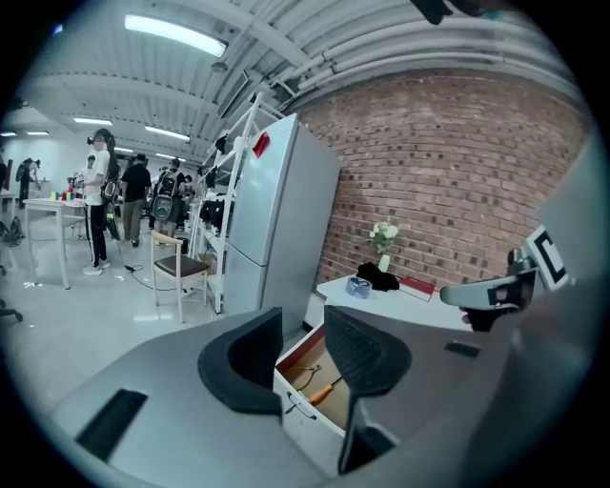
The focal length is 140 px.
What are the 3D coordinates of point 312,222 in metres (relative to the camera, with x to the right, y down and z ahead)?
(0.056, -0.127, 0.955)

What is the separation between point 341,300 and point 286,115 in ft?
8.140

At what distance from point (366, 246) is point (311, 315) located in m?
0.766

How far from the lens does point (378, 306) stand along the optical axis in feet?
1.358

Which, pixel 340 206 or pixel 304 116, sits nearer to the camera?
pixel 340 206

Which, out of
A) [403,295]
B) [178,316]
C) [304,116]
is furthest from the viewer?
[304,116]

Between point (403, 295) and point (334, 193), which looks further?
point (334, 193)

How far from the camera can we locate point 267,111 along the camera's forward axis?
1.063 meters

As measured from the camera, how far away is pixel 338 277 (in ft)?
3.558

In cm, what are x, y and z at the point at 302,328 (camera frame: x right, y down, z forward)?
(-1.1, 81.3, 122.0)

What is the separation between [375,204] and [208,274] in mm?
1613

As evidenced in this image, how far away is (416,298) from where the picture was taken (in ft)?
1.660

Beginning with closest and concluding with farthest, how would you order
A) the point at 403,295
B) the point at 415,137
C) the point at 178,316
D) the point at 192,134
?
the point at 403,295 → the point at 415,137 → the point at 178,316 → the point at 192,134

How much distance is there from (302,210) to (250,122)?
88.5cm

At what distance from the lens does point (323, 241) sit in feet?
3.670

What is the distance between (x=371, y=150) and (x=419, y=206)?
568 millimetres

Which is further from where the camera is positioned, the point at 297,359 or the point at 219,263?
the point at 219,263

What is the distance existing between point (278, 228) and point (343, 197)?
0.633 m

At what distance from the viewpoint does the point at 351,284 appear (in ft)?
1.548

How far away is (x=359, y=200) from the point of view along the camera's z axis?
100.6 cm

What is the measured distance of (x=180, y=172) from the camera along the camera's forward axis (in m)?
2.064

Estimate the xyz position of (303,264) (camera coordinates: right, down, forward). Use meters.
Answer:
(-0.002, 0.163, 0.999)

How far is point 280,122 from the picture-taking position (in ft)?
2.280
